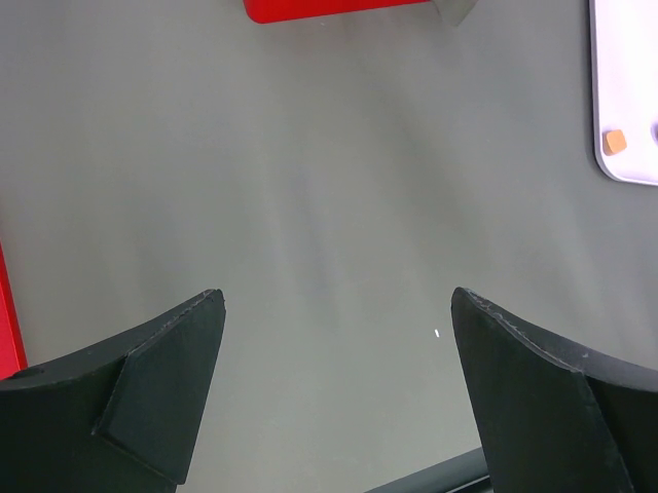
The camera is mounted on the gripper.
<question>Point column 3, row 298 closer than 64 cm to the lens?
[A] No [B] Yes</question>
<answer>[B]</answer>
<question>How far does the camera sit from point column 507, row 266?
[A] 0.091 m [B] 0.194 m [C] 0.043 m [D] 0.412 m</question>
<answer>[D]</answer>
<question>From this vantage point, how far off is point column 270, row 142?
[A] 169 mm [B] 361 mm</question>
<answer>[B]</answer>
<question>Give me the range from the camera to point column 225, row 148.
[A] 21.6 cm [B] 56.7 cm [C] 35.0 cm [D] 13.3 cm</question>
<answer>[C]</answer>
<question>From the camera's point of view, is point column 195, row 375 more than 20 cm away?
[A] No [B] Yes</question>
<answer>[A]</answer>
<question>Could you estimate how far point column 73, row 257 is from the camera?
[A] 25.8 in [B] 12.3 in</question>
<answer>[B]</answer>
